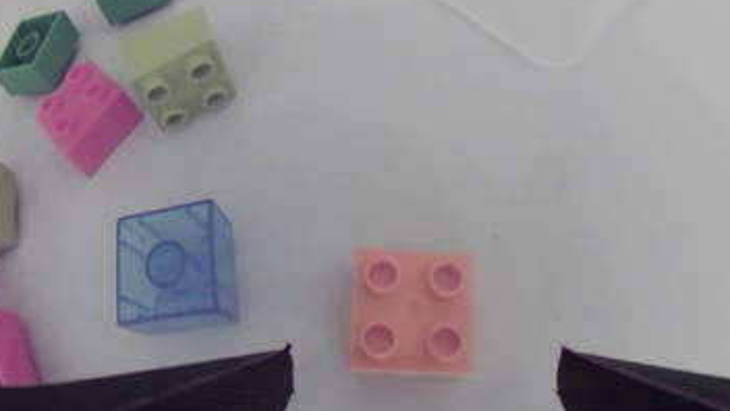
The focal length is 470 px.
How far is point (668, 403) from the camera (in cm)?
6.3
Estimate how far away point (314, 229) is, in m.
0.14
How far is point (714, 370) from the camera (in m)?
0.14
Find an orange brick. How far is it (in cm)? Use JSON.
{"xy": [411, 312], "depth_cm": 11.7}
